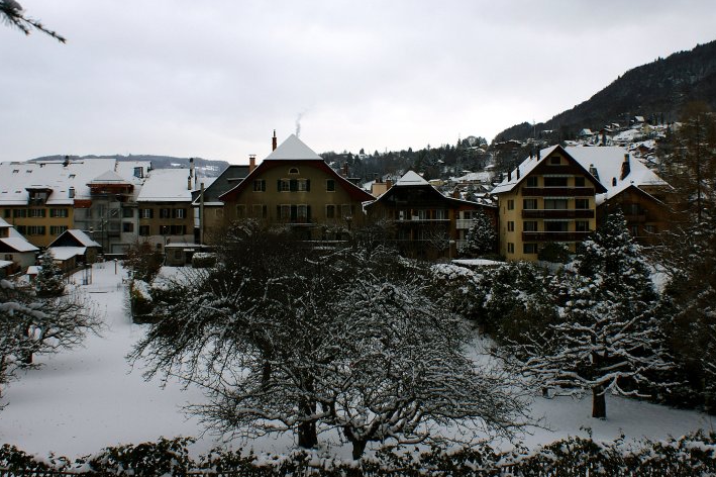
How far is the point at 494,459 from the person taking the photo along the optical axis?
12554mm

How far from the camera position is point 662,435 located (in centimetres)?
1922

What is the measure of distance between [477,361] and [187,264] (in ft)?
111

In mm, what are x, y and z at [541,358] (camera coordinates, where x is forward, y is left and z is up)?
(21447, -6865, -4440)

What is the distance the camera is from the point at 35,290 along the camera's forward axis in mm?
34230

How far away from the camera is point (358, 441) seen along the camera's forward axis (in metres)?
14.8

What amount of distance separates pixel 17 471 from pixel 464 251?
47.7 meters

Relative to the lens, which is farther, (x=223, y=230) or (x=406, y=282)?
(x=223, y=230)

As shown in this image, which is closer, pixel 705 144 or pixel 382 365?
pixel 382 365

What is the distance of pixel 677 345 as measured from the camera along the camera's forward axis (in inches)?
810

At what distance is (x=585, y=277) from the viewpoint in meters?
21.8

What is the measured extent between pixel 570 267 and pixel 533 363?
14.8 ft

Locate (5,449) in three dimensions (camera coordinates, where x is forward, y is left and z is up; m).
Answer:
(12.07, 7.02, -4.17)

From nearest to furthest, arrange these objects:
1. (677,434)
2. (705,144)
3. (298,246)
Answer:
(677,434) < (298,246) < (705,144)

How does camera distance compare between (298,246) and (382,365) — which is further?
(298,246)

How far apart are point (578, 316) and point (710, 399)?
5.42 m

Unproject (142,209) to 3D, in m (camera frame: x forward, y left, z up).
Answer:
(66.58, 24.59, 3.39)

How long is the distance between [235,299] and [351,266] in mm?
4747

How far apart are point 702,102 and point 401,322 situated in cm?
3038

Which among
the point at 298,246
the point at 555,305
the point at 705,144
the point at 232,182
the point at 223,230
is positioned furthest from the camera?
the point at 232,182

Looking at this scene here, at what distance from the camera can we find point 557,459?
13.1 meters

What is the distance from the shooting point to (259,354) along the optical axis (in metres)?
21.7

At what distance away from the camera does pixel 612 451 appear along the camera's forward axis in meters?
12.9
